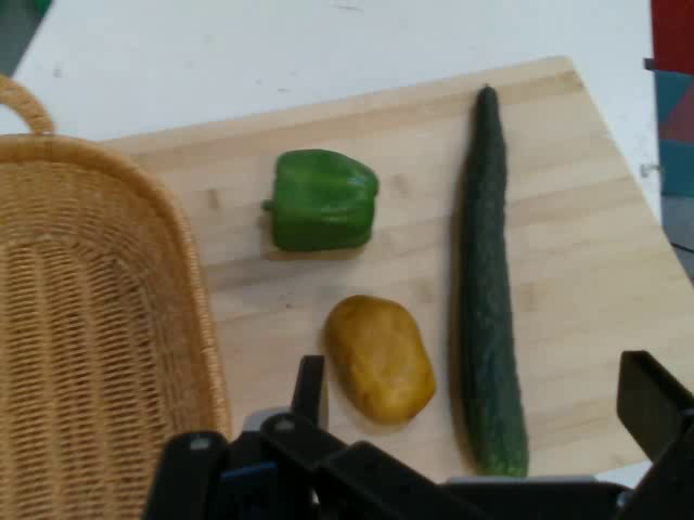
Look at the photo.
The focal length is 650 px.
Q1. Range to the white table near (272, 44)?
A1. Around 63.9 cm.

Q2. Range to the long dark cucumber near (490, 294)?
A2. Around 46.0 cm.

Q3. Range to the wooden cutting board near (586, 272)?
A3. Around 51.0 cm.

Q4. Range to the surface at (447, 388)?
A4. Around 46.5 cm.

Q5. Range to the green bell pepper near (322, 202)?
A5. Around 46.4 cm.

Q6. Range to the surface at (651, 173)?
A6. Around 57.7 cm.

